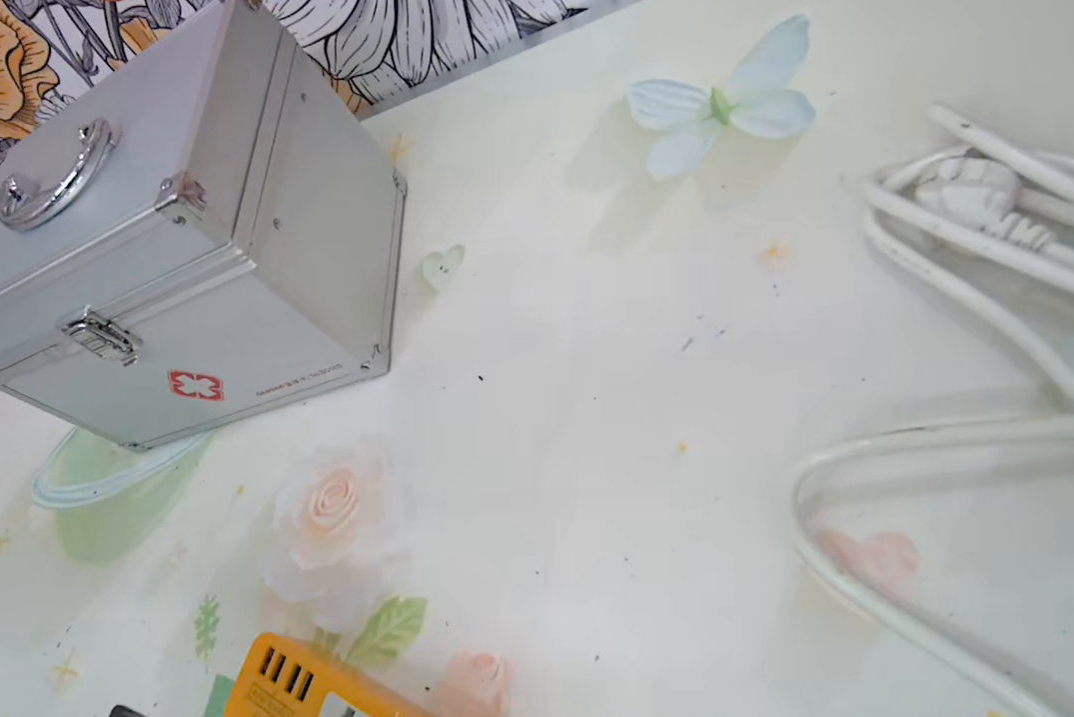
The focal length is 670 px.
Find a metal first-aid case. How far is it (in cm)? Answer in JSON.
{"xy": [166, 286], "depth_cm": 36.8}
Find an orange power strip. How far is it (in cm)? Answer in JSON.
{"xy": [313, 715], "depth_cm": 31.6}
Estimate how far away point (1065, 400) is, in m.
0.25
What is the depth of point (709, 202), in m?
0.36
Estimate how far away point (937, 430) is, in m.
0.26
